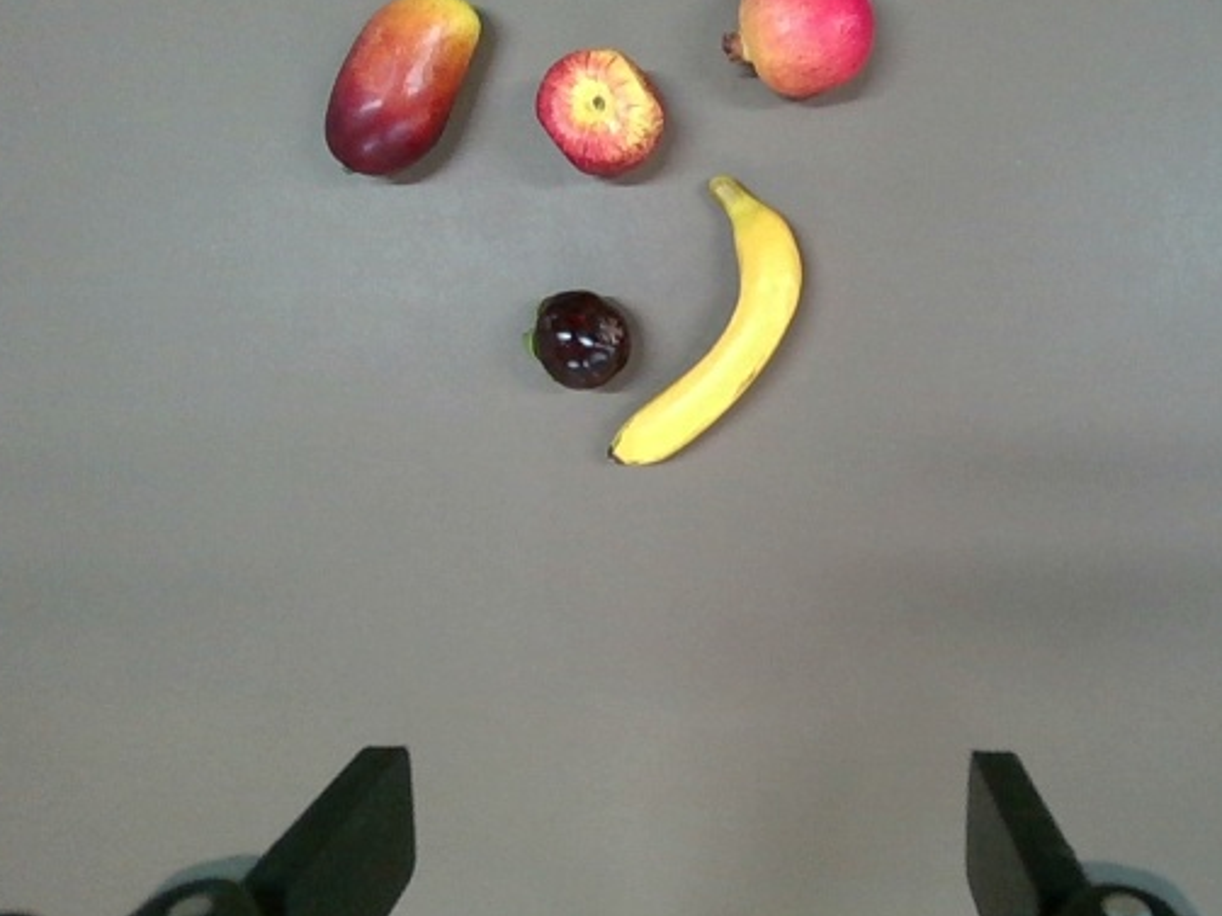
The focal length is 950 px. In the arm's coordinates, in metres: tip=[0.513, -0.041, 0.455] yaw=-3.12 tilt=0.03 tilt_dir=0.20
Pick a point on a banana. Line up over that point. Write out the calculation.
Banana: at (700, 397)
Spot straight below the gripper: (753, 472)
Offset right in the image: about -0.031 m
Offset up in the image: about 0.052 m
Image right, in the arm's axes = (cos(yaw), sin(yaw)) = (cos(-3.12), sin(-3.12)) = (-1.000, -0.022)
Image up, in the arm's axes = (-sin(yaw), cos(yaw)) = (0.022, -1.000)
Move = offset right * image right + offset up * image up = -0.031 * (-1.000, -0.022) + 0.052 * (0.022, -1.000) = (0.032, -0.051) m
Goal = tip + move = (0.513, -0.041) + (0.032, -0.051) = (0.545, -0.092) m
Length of the move = sqrt(0.032^2 + (-0.051)^2) = 0.060 m
Lined up before the move (within 0.02 m)? 0.060 >= 0.02, so no
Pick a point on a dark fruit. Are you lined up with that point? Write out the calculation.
Dark fruit: at (581, 341)
Spot straight below the gripper: (753, 472)
Offset right in the image: about -0.100 m
Offset up in the image: about 0.087 m
Image right, in the arm's axes = (cos(yaw), sin(yaw)) = (cos(-3.12), sin(-3.12)) = (-1.000, -0.022)
Image up, in the arm's axes = (-sin(yaw), cos(yaw)) = (0.022, -1.000)
Move = offset right * image right + offset up * image up = -0.100 * (-1.000, -0.022) + 0.087 * (0.022, -1.000) = (0.102, -0.085) m
Goal = tip + move = (0.513, -0.041) + (0.102, -0.085) = (0.615, -0.126) m
Length of the move = sqrt(0.102^2 + (-0.085)^2) = 0.133 m
Lined up (within 0.02 m)? 0.133 >= 0.02, so no
